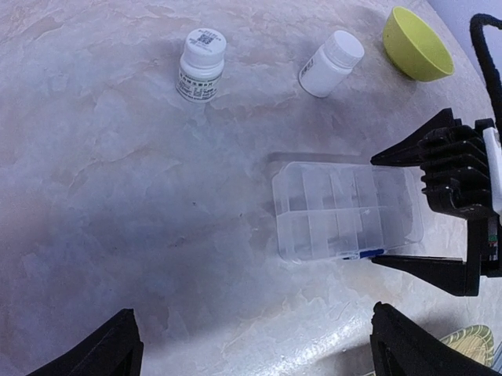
Best lateral move for the gripper to line up with the small white bottle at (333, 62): right.
Relative to the lime-green bowl at (416, 48), the gripper is on the left.
